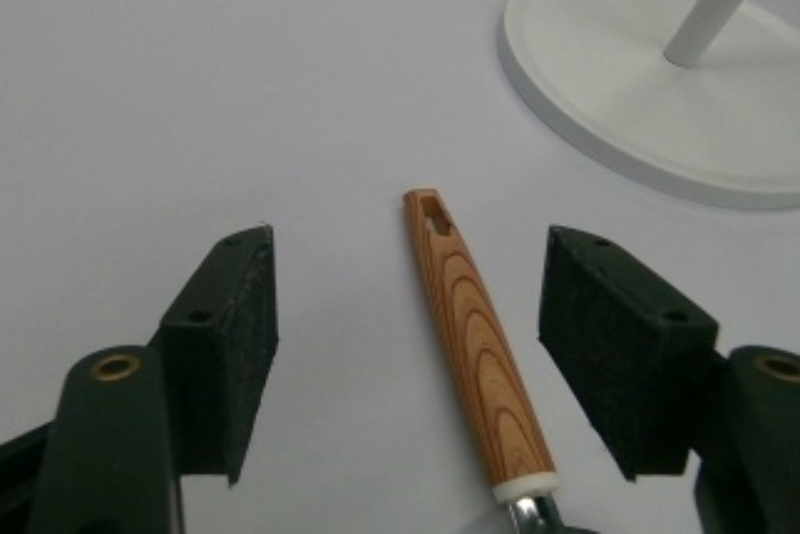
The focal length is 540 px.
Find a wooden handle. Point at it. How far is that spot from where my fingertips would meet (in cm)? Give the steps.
Where the fingertips would meet: at (398, 272), depth ≈ 11.4 cm
Wooden handle: at (498, 406), depth ≈ 16.5 cm
Ahead = object depth − fingertip depth = 16.5 − 11.4 = 5.1 cm
Right of the fingertips ≈ 3.5 cm
Down from the fingertips ≈ 4.5 cm
Total distance = √(ahead² + right² + down²) = √(5.1² + 3.5² + 4.5²) = 7.6 cm
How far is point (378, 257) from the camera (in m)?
0.217
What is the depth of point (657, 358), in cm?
7.1
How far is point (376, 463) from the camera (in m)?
0.169
